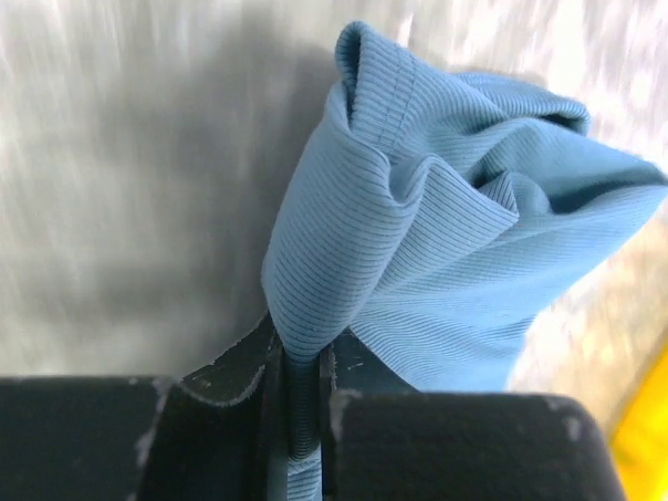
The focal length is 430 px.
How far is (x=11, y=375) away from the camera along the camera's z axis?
11.8 cm

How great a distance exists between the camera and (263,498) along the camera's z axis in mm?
65

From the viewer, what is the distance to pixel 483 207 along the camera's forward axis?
0.13 metres

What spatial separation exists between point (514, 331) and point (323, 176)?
0.15 m

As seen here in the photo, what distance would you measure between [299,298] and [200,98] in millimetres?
61

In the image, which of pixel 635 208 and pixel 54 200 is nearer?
pixel 54 200

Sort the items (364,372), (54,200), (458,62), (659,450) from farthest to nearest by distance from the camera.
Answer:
(659,450) → (458,62) → (54,200) → (364,372)

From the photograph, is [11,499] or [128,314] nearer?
[11,499]

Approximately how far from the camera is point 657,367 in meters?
0.41

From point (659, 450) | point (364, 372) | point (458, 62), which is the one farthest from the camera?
point (659, 450)

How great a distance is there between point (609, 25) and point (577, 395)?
278 mm

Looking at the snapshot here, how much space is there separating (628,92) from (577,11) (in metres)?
0.07

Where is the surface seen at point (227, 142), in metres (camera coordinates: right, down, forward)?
(-0.031, -0.031, 0.125)

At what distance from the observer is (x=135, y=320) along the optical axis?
131mm

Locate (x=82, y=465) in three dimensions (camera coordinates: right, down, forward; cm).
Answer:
(-1.8, 1.5, 3.0)

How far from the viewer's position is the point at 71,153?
0.11 m

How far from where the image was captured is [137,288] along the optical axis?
0.13 metres

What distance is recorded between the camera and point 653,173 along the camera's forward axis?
184 mm

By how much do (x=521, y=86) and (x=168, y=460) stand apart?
178mm

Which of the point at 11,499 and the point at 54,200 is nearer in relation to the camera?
the point at 11,499

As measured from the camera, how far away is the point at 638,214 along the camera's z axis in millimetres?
179

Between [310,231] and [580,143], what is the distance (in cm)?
12.3

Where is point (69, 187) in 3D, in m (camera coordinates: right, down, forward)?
(-0.067, -0.016, 0.108)
